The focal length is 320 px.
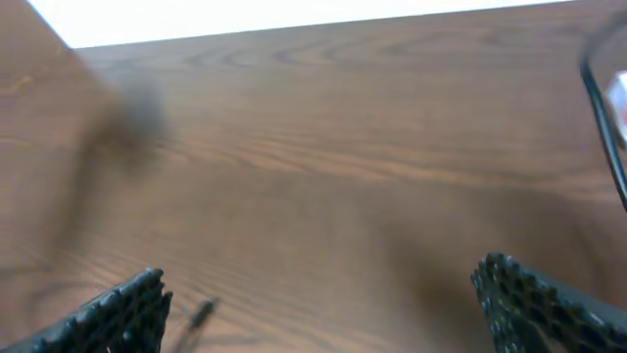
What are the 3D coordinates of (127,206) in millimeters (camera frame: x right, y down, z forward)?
(-237, 41, 410)

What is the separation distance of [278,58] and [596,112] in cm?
42.8

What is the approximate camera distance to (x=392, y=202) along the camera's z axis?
12.29 inches

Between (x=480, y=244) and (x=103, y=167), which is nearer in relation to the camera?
(x=480, y=244)

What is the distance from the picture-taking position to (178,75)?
60.1cm

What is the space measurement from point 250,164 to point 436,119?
228 mm

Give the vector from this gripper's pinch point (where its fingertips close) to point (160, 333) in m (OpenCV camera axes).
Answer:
(-0.047, 0.015, 0.003)

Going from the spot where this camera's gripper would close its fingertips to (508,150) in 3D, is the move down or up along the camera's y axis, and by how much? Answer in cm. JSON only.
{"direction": "up", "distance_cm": 5.9}

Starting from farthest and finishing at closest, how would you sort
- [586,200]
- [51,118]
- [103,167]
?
[51,118], [103,167], [586,200]

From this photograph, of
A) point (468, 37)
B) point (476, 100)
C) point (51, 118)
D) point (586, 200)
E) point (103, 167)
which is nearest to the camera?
point (586, 200)

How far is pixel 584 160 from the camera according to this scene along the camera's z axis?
0.286 m

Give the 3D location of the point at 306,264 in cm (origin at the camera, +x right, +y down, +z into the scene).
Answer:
(-0.4, 8.3, 29.5)

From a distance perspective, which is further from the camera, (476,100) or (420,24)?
(420,24)

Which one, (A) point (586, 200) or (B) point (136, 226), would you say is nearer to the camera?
(A) point (586, 200)

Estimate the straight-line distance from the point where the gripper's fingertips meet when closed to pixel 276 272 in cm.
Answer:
21.3

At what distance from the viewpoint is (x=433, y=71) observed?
0.417 metres

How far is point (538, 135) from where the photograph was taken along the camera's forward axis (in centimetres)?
31.5

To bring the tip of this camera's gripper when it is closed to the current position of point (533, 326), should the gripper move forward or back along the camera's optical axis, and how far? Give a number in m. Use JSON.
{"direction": "back", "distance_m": 0.026}

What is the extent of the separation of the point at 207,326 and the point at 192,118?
0.321m

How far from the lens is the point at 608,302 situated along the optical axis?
21.9 centimetres

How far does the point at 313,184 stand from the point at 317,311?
5.28 inches

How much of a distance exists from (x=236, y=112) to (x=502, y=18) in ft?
1.333

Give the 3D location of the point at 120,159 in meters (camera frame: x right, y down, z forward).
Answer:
(-0.289, -0.023, 0.479)

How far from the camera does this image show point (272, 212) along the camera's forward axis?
0.343 m

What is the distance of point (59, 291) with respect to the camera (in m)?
0.352

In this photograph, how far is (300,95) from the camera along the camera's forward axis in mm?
459

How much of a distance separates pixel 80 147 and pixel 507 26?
2.246ft
